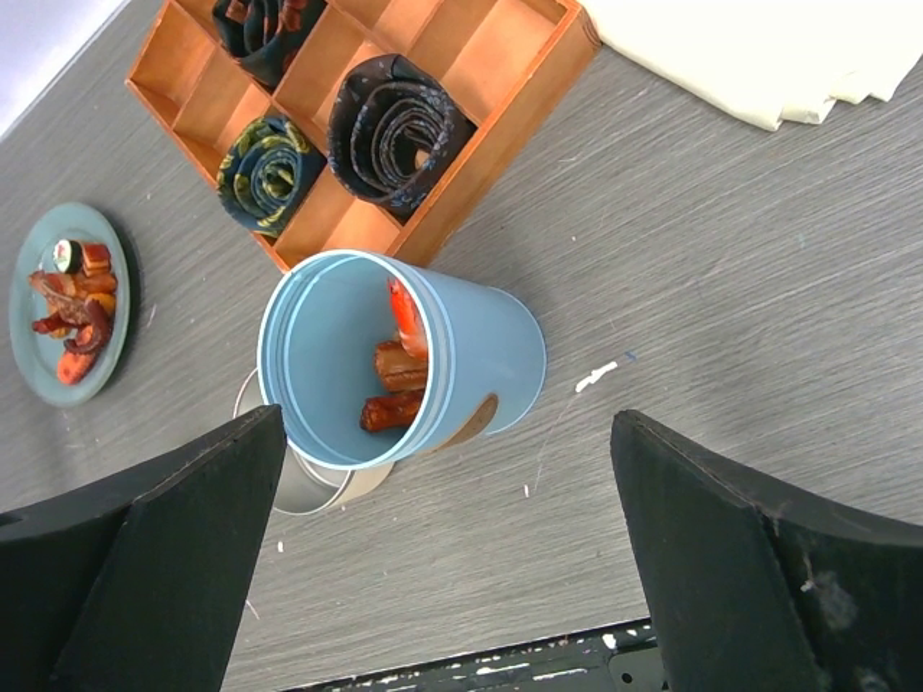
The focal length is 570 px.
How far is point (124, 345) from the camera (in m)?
0.59
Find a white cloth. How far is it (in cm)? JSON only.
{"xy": [770, 64], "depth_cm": 30.7}
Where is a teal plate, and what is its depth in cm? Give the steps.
Location: (75, 222)
Edge pixels: (69, 203), (69, 405)
Size in pixels = 405 - 203 = 202 px
True size ~ 21.8 cm
Distance = focal length * true size / size in pixels = 570 * 21.8 / 202 = 61.5 cm
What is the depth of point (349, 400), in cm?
33.6
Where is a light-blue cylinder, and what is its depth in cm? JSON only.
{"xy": [328, 316], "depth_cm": 31.5}
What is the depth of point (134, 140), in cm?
58.7
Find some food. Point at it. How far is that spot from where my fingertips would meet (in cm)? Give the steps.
Where the fingertips would meet: pixel (445, 420), depth ~ 14.9 cm
Food: pixel (81, 303), depth ~ 57.5 cm
Ahead = object depth - fingertip depth = 57.5 - 14.9 = 42.6 cm
Right of the fingertips ~ -37.9 cm
Down from the fingertips ~ -6.8 cm
Total distance = sqrt(ahead**2 + right**2 + down**2) = sqrt(42.6**2 + (-37.9)**2 + (-6.8)**2) = 57.4 cm
